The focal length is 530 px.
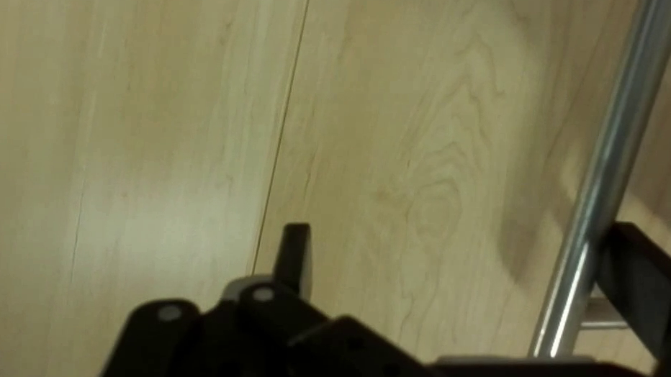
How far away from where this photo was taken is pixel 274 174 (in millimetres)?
466

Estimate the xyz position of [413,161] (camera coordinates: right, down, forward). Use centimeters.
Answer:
(5.7, -2.0, 37.9)

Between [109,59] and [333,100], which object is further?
[109,59]

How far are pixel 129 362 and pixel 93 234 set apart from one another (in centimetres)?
61.7

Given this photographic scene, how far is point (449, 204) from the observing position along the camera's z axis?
362mm

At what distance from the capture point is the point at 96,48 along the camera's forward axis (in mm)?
646

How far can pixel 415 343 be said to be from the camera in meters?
0.380

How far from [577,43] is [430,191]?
132 mm

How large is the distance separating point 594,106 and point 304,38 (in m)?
0.238

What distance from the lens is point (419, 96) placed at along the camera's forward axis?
37.5 cm

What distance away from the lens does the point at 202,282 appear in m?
0.528

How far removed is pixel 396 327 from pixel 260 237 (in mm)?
154

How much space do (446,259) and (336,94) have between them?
0.157 meters

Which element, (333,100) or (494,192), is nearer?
(494,192)

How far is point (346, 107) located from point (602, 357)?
9.77 inches

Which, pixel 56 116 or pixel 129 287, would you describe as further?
pixel 56 116

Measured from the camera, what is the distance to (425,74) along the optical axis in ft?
1.219

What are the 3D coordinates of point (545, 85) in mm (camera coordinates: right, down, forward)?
(130, -64, 321)

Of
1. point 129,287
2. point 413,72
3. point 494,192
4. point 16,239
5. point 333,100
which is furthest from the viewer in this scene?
point 16,239

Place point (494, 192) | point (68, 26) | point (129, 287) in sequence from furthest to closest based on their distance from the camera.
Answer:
point (68, 26), point (129, 287), point (494, 192)

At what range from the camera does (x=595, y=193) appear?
0.156m

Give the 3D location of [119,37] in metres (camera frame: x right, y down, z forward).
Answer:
(-0.247, -0.173, 0.617)

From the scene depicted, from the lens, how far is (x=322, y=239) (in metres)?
0.433
